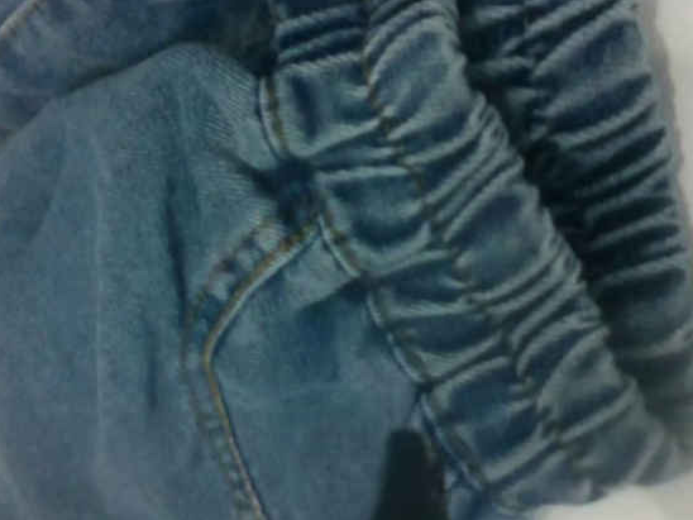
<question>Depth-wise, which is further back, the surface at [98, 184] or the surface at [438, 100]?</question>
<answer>The surface at [98, 184].</answer>
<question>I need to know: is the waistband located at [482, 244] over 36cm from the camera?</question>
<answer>Nope.</answer>
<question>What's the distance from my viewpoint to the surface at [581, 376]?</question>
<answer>14.1cm.</answer>
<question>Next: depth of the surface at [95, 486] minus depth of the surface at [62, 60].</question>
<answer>5.0cm.</answer>
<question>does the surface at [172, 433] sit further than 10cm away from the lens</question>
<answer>Yep.</answer>
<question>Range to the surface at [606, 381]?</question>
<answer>14.0cm.</answer>
